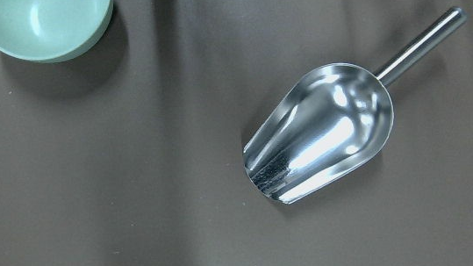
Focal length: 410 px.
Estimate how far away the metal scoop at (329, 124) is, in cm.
37.4
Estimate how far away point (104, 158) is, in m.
0.416
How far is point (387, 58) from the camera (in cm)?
41.1
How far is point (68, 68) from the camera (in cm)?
42.4
